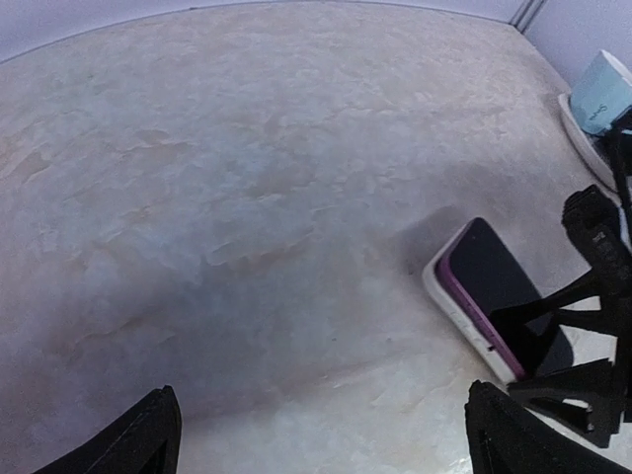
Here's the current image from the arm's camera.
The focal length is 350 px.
remaining fingertip advance to the phone: 0.112 m
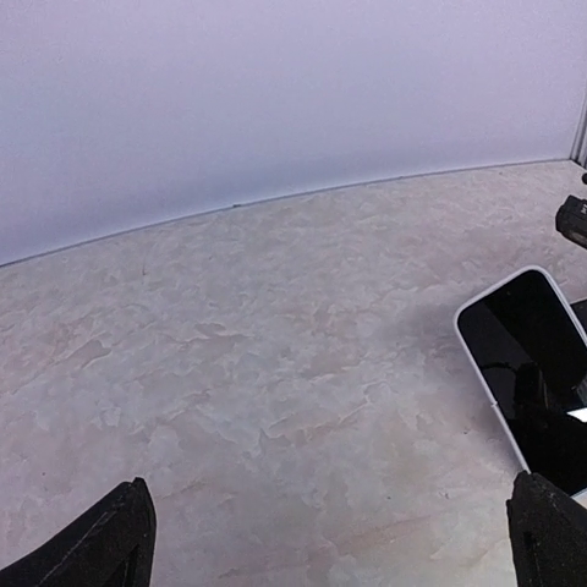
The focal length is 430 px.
remaining fingertip advance to the phone case near 531,268: 0.185 m
